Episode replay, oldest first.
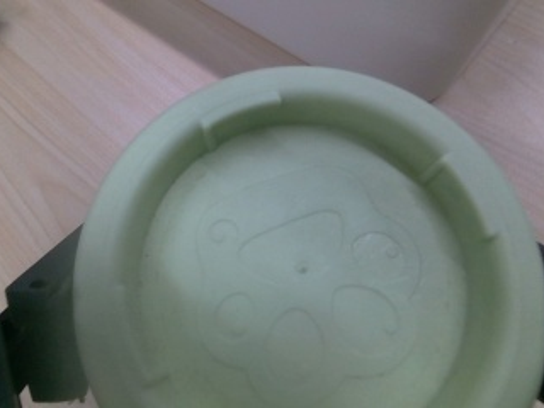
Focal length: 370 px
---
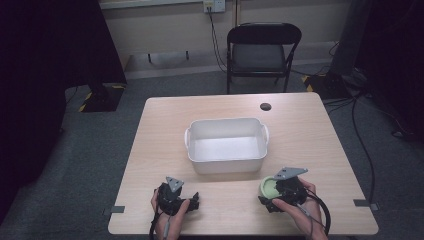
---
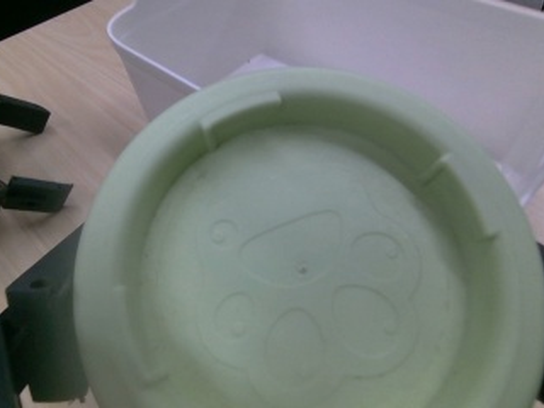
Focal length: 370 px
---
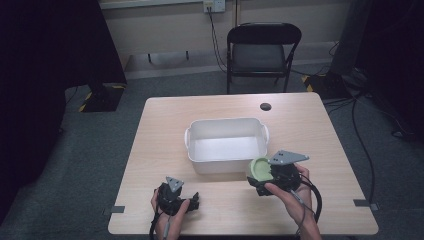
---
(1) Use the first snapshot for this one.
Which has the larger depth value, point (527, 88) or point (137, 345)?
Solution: point (527, 88)
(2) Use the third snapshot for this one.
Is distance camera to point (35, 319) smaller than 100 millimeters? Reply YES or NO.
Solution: YES
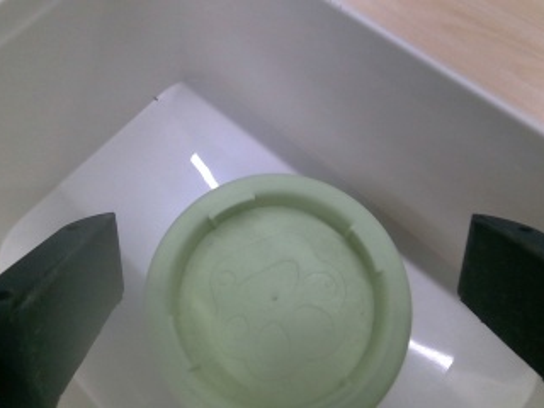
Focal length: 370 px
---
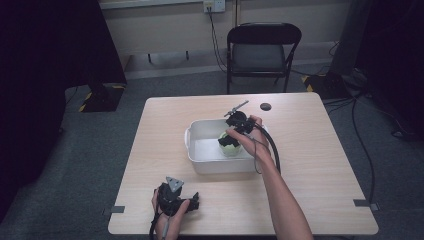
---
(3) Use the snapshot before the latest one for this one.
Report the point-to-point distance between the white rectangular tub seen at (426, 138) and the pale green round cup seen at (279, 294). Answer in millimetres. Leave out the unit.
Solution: 77
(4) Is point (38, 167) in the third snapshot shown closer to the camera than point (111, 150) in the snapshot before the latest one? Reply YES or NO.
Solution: NO
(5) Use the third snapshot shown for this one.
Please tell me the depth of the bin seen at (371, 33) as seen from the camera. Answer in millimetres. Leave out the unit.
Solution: 293
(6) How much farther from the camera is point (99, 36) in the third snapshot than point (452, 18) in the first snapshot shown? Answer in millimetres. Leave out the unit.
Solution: 278
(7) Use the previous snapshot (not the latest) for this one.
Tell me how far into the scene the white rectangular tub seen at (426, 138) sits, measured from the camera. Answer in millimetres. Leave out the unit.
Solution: 135
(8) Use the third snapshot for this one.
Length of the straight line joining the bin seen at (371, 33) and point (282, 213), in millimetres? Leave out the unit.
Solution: 274
